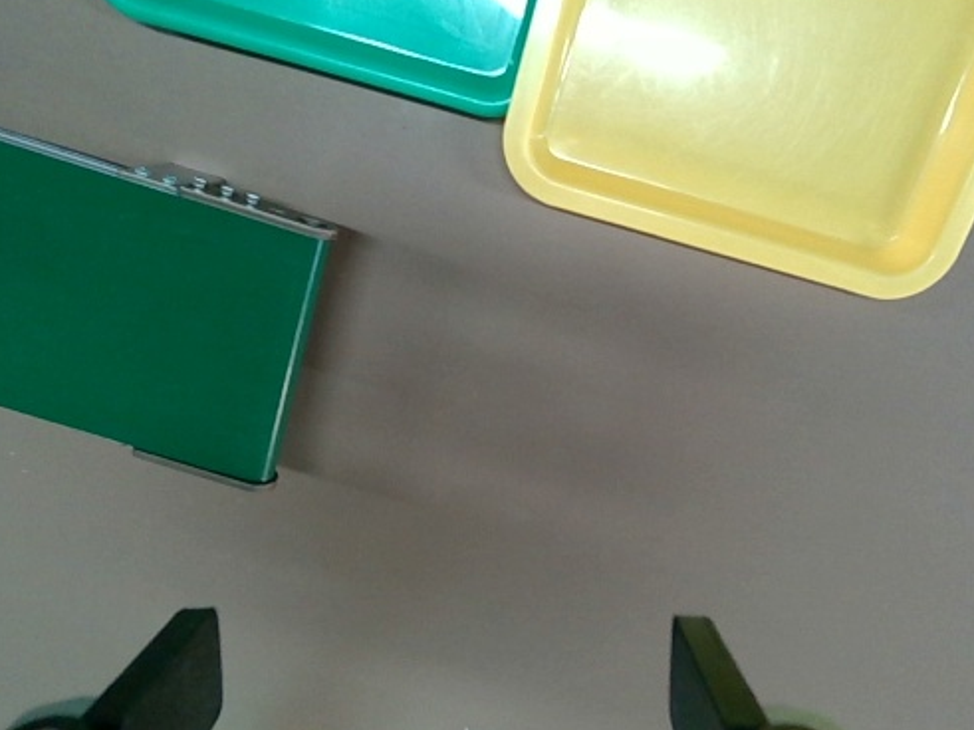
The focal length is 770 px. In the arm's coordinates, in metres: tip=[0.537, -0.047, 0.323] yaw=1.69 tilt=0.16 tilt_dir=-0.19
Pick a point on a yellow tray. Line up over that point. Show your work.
Yellow tray: pixel (782, 72)
Spot straight below the gripper: (505, 309)
Gap right in the picture ≈ 0.157 m
Gap up in the picture ≈ 0.138 m
Picture right, in the arm's axes = (cos(yaw), sin(yaw)) = (cos(1.69), sin(1.69)) = (-0.119, 0.993)
Picture up, in the arm's axes = (-sin(yaw), cos(yaw)) = (-0.993, -0.119)
Move = gap right · picture right + gap up · picture up = 0.157 · (-0.119, 0.993) + 0.138 · (-0.993, -0.119) = (-0.156, 0.139) m
New position = tip + move = (0.537, -0.047) + (-0.156, 0.139) = (0.381, 0.092) m
Length of the move = √((-0.156)² + 0.139²) = 0.209 m
Lined up to begin with (within 0.02 m)? 0.209 ≥ 0.02, so no
